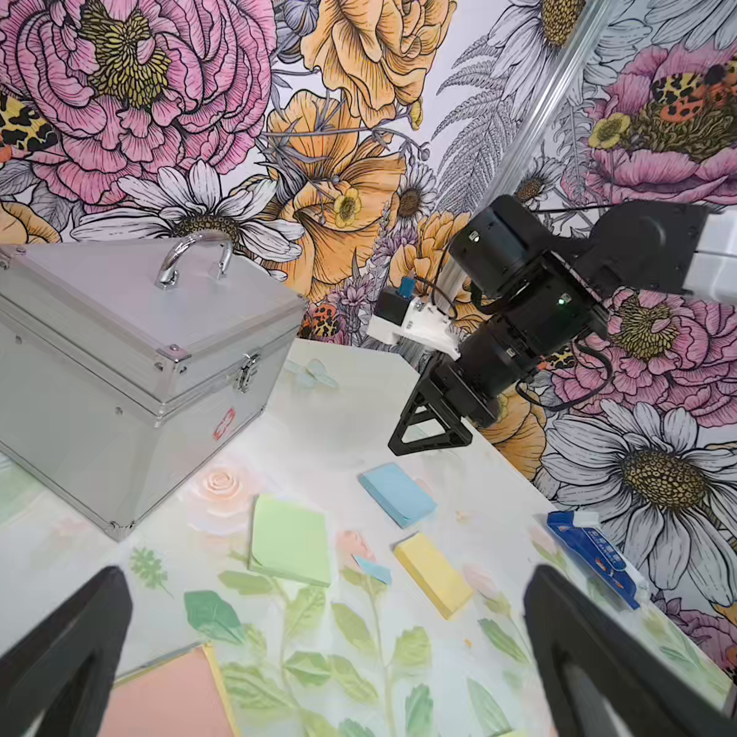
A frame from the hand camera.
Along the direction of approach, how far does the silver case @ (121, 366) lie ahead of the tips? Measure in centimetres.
18.2 centimetres.
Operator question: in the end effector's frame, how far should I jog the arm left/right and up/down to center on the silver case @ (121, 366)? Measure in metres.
Left by 0.141 metres / down by 0.043 metres.
